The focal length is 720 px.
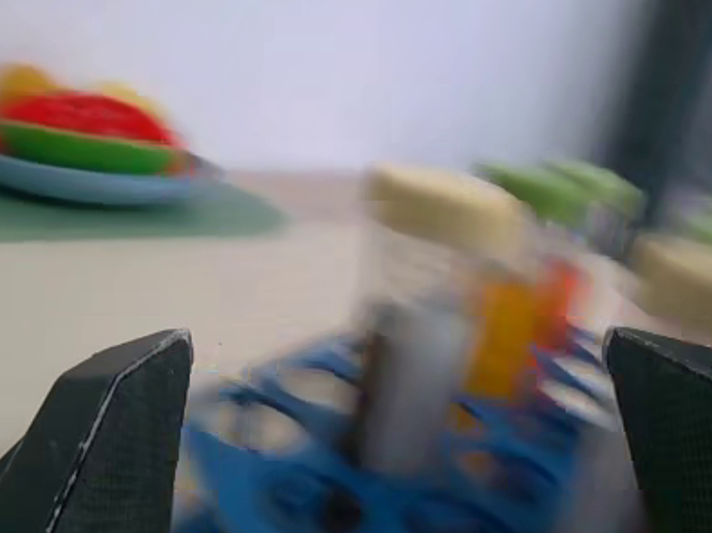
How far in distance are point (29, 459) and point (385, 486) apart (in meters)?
0.132

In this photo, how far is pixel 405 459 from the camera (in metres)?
0.189

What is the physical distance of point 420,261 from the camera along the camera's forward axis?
0.176 metres

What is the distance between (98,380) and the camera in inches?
2.97

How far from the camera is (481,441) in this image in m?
0.211

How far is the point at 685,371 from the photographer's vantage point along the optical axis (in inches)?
3.26

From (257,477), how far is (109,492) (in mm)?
117

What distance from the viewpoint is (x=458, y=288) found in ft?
0.589

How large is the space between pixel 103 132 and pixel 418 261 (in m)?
0.432

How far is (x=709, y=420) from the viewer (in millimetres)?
77

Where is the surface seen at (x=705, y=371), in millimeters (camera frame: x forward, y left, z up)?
(80, -39, -12)

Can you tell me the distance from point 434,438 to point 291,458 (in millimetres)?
39

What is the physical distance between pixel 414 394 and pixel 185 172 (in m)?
0.440

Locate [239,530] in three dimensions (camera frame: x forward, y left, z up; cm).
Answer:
(16.2, 2.7, -6.2)

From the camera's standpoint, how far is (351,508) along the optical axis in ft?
0.575

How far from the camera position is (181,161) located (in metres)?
0.577

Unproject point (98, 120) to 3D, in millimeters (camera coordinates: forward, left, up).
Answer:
(551, 201, 114)
